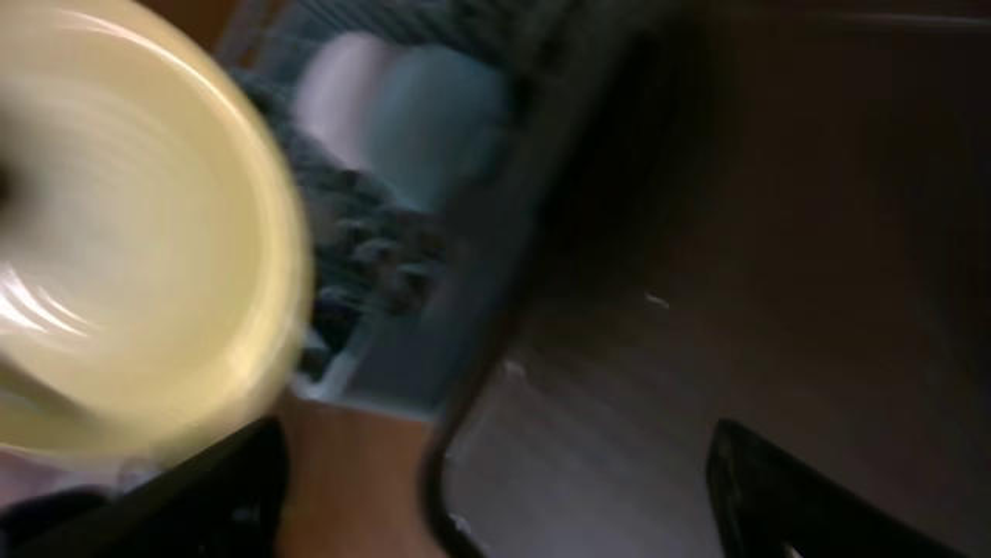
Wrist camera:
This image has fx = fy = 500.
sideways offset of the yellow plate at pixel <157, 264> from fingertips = 4.8 in to the left
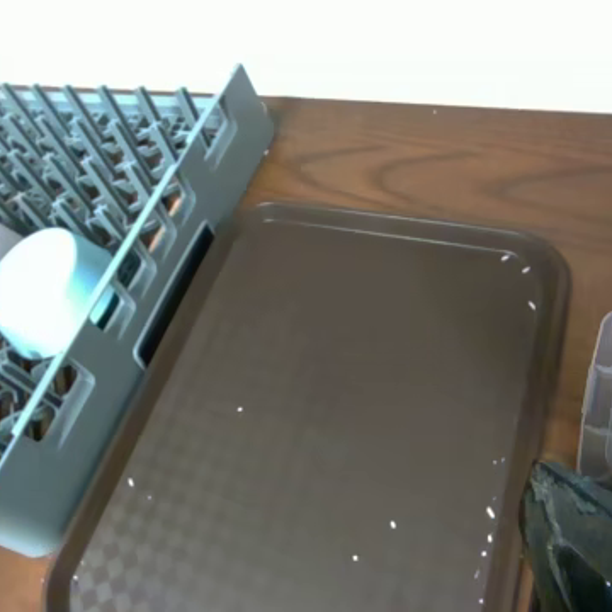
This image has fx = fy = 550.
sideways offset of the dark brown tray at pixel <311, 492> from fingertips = 1.9 in to the right
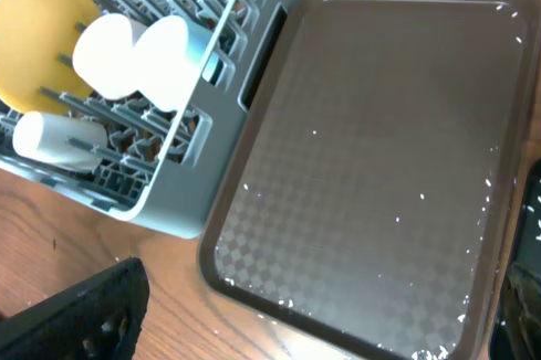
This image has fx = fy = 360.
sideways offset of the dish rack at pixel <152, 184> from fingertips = 6.5 in to the left
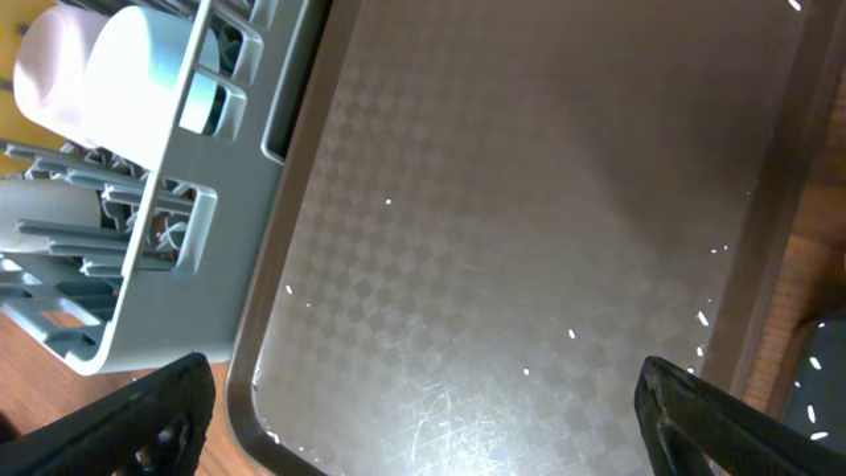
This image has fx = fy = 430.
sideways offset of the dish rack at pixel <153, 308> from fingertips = 6.7 in to the left
